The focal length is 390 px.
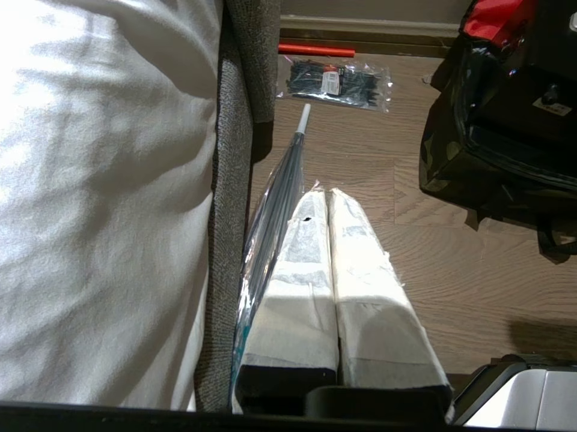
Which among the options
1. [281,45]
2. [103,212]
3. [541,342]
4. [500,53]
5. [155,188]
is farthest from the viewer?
[281,45]

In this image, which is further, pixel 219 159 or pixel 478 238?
pixel 478 238

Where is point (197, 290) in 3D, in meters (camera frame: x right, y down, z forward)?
(-0.073, 0.059, 0.308)

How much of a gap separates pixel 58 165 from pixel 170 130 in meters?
0.104

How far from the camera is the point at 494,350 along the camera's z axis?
25.30 inches

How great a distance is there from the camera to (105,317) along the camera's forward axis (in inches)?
7.28

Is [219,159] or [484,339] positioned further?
[484,339]

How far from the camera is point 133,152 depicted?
0.703ft

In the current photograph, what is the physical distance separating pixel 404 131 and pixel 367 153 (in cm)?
8.9

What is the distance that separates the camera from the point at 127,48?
0.673ft

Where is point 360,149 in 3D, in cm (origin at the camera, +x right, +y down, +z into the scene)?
(13.8, -12.9, 75.7)

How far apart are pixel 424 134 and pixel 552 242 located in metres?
0.293

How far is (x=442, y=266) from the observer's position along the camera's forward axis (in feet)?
2.255

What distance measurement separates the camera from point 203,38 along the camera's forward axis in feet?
1.115

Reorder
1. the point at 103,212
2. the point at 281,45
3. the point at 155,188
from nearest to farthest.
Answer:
the point at 103,212, the point at 155,188, the point at 281,45

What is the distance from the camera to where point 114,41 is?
0.193m

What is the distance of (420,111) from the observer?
30.71 inches

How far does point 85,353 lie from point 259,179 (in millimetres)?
585

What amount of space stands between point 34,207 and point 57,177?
1.5 centimetres

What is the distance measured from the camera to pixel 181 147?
27.5 centimetres

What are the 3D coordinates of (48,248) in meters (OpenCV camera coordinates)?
(-0.097, 0.013, 0.155)

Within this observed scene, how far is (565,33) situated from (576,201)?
241mm

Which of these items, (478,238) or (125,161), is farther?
(478,238)
